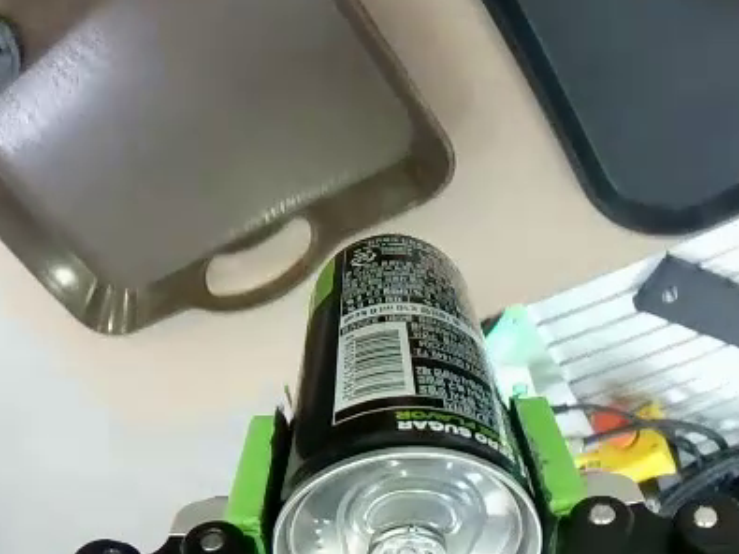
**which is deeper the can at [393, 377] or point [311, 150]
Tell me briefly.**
The farther one is point [311, 150].

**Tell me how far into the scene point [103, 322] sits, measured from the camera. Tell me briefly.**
Around 44.7 centimeters.

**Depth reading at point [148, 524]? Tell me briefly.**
Point [148, 524] sits about 260.9 centimeters away.

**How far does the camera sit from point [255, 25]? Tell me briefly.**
Point [255, 25] sits about 32.0 centimeters away.

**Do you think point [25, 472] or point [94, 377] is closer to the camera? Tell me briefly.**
Point [94, 377] is closer.

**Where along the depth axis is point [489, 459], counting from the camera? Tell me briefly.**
Estimated at 11.1 centimeters.

